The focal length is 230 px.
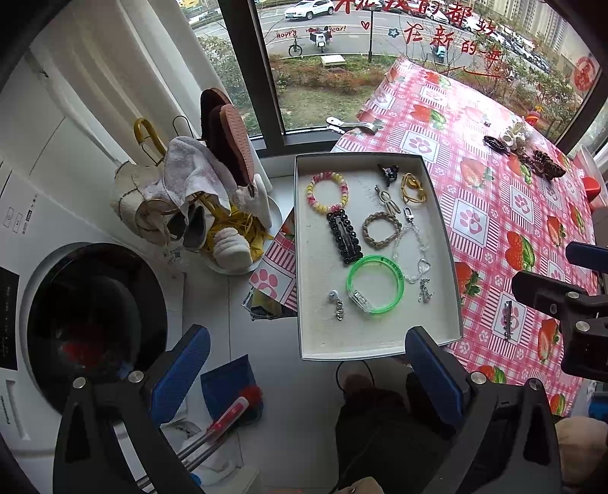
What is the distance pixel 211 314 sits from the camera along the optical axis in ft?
2.950

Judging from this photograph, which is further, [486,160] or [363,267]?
[486,160]

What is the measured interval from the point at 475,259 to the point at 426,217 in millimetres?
107

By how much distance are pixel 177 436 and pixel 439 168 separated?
3.992 ft

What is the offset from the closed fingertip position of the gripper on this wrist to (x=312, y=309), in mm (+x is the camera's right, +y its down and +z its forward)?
(8, 31, 175)

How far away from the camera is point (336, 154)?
34.3 centimetres

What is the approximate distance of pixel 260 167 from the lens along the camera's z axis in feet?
2.811

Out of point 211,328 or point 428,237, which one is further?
point 211,328

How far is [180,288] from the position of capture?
89.2cm

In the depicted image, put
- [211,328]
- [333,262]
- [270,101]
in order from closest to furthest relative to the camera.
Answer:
[333,262], [270,101], [211,328]

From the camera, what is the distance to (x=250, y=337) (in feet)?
2.823

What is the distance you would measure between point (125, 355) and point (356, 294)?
0.693 meters

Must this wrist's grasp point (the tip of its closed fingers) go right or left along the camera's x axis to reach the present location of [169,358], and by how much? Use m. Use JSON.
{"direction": "left", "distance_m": 0.054}

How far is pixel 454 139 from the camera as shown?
38.7 centimetres

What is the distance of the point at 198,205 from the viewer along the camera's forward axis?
749 millimetres

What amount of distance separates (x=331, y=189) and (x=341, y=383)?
70.3cm

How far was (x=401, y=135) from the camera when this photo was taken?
0.398 meters

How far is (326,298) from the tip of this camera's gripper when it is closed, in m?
0.180

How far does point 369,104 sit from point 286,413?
1005 mm

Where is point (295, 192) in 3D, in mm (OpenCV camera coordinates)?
(-15, -94, 322)

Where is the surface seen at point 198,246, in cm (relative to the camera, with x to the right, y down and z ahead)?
(-36.3, -4.4, 72.7)

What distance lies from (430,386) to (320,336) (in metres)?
0.223

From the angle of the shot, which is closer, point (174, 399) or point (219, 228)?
point (174, 399)

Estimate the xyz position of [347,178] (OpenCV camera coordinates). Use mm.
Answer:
(67, -131, 359)

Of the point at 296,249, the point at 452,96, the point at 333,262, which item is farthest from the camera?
the point at 452,96

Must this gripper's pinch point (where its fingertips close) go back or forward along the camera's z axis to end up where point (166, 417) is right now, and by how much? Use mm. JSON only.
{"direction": "back", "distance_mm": 70}

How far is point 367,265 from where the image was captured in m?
0.315
